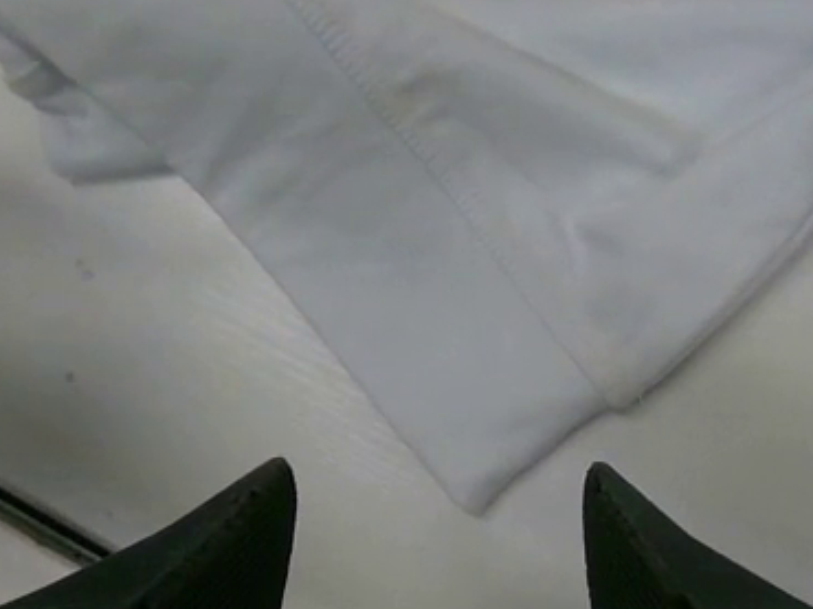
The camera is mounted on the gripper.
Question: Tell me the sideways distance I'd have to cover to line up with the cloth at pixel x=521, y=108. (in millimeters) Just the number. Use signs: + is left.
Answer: -23

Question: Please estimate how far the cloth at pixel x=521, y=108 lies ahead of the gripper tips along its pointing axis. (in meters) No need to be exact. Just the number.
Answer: 0.18

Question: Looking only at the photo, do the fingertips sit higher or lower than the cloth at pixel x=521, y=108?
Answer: lower

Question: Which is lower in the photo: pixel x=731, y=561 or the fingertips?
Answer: pixel x=731, y=561

